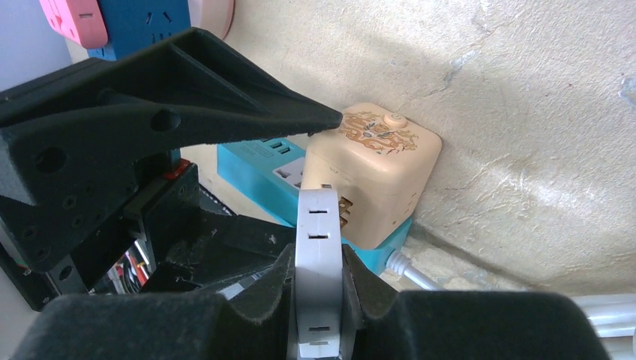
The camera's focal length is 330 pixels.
**Question:** The point at x=286, y=15 and the point at x=209, y=131: which is further from the camera?
**Answer:** It's the point at x=286, y=15.

**Question:** the camera and the point at x=157, y=298 more than 16 mm apart?
**Answer:** yes

**Question:** Tell me how far into the scene the point at x=315, y=230 sits, measured from the camera.
**Answer:** 120 mm or so.

**Question:** distance from camera to the point at x=444, y=257?
**Answer:** I'd say 214 mm.

